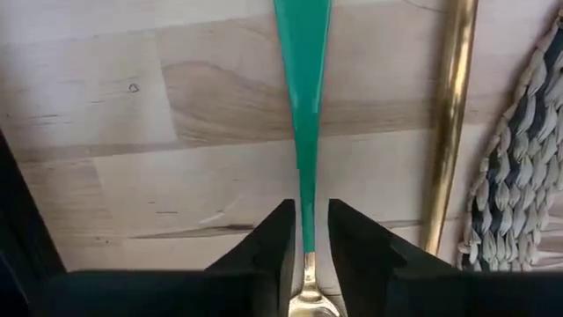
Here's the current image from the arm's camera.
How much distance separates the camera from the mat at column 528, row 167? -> 10.6 cm
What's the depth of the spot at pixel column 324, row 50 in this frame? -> 9.5 cm
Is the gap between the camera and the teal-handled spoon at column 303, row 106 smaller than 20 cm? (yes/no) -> Yes
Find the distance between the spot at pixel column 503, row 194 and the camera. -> 11.1 cm
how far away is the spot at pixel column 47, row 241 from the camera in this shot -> 12.8 cm
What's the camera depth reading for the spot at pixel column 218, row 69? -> 10.3 cm
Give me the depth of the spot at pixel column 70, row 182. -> 12.0 cm
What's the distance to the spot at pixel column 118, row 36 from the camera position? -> 10.0 cm
